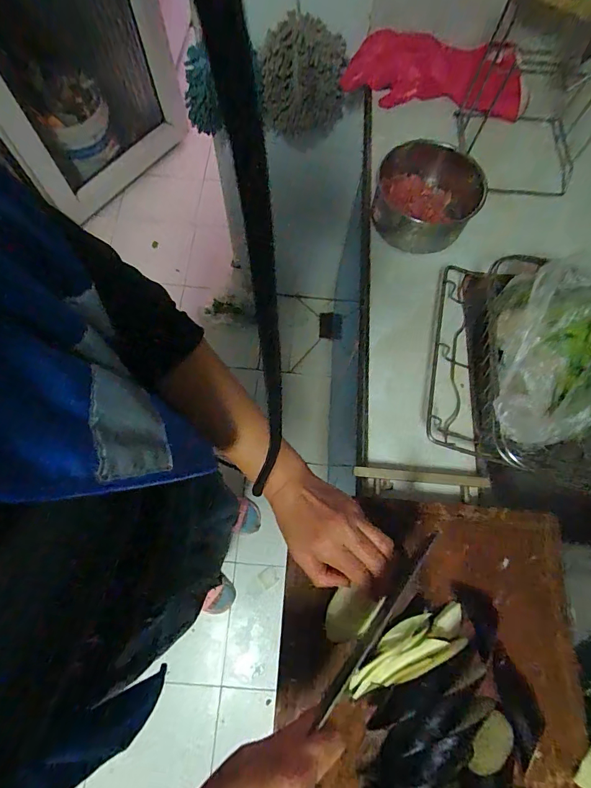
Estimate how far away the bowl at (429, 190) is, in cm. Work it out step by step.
Edge pixels: (372, 198), (486, 198)
Physical size ~ 14.8 cm
Size in the image = 486 - 372 = 114 px
Focal length ~ 390 px
Depth = focal length * physical size / size in the image = 390 * 14.8 / 114 = 50.6 cm
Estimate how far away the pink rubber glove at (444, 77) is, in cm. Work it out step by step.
Edge pixels: (344, 70), (522, 91)
Physical size ~ 27.2 cm
Size in the image = sqrt((522 - 344)**2 + (91 - 70)**2) = 179 px
Depth = focal length * physical size / size in the image = 390 * 27.2 / 179 = 59.3 cm
